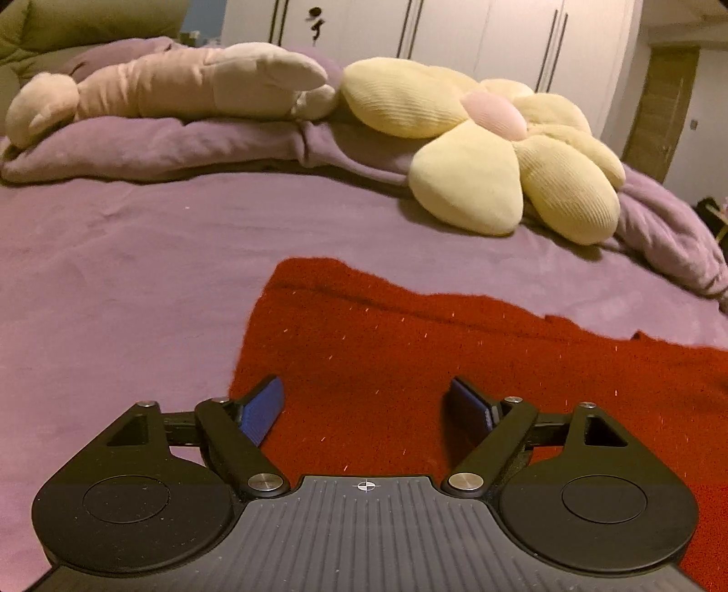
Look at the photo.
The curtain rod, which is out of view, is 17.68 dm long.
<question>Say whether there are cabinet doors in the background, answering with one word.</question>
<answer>Yes</answer>
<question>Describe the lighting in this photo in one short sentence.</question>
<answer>The scene has warm, fairly dim indoor lighting.</answer>
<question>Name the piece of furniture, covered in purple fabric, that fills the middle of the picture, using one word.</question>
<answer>Bed</answer>
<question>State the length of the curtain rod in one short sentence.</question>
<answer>The curtain rod is 17.68 dm long.</answer>
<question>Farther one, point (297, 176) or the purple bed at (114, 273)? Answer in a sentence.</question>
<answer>It would be point (297, 176).</answer>
